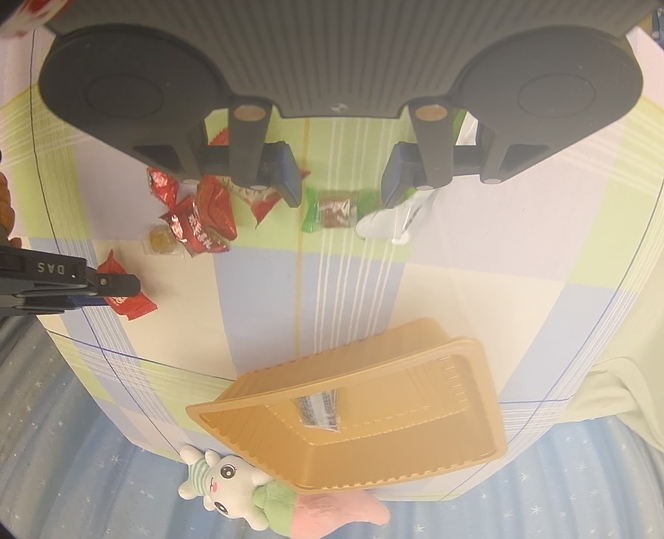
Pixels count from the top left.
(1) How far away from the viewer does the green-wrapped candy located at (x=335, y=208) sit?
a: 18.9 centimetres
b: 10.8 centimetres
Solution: a
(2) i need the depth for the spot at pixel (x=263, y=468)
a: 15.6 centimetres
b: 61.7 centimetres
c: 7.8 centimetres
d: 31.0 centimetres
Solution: d
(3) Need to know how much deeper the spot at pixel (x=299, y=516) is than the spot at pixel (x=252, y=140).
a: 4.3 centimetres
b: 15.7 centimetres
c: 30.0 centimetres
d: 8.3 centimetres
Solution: c
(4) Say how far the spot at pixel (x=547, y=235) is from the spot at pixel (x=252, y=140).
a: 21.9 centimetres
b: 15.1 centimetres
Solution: a
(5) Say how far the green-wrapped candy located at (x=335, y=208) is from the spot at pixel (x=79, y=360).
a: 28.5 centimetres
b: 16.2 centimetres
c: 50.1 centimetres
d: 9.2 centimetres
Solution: c
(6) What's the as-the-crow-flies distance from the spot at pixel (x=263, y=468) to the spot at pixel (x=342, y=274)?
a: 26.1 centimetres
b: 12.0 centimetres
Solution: a
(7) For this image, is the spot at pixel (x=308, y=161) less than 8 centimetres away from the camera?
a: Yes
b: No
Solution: b
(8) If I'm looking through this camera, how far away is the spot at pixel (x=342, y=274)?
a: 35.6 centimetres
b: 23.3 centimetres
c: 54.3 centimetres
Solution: b
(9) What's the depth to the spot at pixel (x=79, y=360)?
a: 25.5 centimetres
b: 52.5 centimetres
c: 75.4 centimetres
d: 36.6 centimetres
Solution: d
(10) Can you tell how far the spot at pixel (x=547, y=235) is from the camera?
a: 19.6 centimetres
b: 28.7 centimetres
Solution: a
